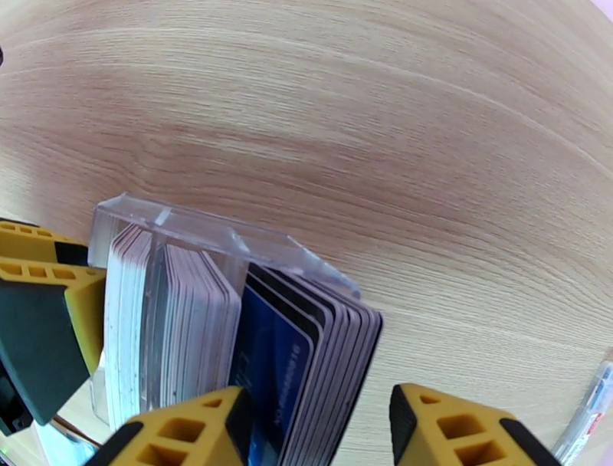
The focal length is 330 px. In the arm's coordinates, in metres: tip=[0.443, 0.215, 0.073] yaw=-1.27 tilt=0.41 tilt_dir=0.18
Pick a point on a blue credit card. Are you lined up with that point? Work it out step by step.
Blue credit card: pixel (273, 350)
Going straight down, the gripper lands at: (323, 401)
Gap right in the picture ~ -0.014 m
Gap up in the picture ~ 0.019 m
Picture right, in the arm's axes = (cos(yaw), sin(yaw)) = (cos(-1.27), sin(-1.27)) = (0.296, -0.955)
Picture up, in the arm's axes = (-sin(yaw), cos(yaw)) = (0.955, 0.296)
Move = gap right * picture right + gap up * picture up = -0.014 * (0.296, -0.955) + 0.019 * (0.955, 0.296) = (0.014, 0.019) m
Target = tip + move = (0.443, 0.215) + (0.014, 0.019) = (0.457, 0.234) m
Length of the move = sqrt(0.014**2 + 0.019**2) = 0.024 m
Lined up (within 0.02 m)? 0.024 >= 0.02, so no
